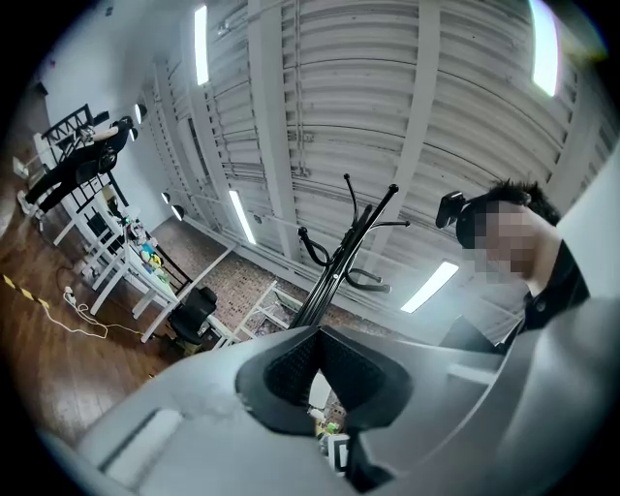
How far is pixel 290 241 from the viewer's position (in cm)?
287.4

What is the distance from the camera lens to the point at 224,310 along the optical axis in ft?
9.282

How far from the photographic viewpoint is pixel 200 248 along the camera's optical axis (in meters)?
4.041

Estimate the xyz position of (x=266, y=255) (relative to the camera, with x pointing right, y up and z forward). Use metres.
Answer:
(-1.282, -0.048, 3.659)

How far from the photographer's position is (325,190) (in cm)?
201.9

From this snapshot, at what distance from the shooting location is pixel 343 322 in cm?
277.4

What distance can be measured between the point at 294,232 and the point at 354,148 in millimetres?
1839

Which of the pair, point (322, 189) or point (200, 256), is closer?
point (322, 189)

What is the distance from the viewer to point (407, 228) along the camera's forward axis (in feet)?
5.802

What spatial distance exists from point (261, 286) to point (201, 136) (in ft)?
11.597

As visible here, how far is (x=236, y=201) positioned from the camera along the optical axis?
2240mm

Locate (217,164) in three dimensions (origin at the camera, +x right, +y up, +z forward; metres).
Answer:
(-2.187, 1.978, 2.562)

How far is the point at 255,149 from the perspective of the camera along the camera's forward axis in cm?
203.8

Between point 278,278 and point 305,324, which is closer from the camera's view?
point 305,324

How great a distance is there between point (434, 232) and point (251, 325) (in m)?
3.511

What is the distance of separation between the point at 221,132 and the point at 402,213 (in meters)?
3.488

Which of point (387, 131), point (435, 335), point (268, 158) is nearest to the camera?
point (387, 131)

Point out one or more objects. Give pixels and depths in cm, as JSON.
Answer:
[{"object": "rack", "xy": [333, 267], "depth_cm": 34.9}]
